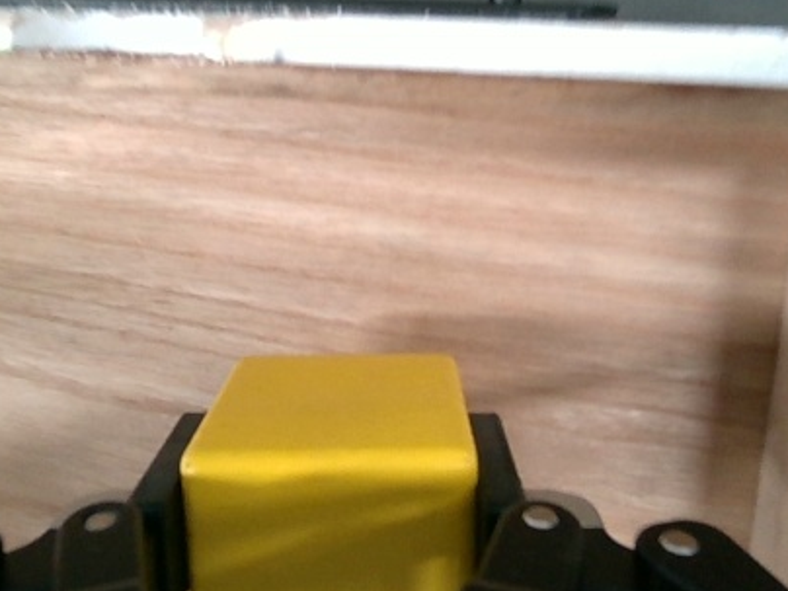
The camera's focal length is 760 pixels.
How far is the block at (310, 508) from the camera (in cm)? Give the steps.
Real size ≈ 4.7 cm
Edges: (186, 508), (472, 508)
Size in the image = 472 - 186 = 286 px
Depth = focal length · real size / size in the image = 760 · 4.7 / 286 = 12.5 cm
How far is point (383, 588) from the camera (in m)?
0.125
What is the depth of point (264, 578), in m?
0.124
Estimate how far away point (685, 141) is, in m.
0.191
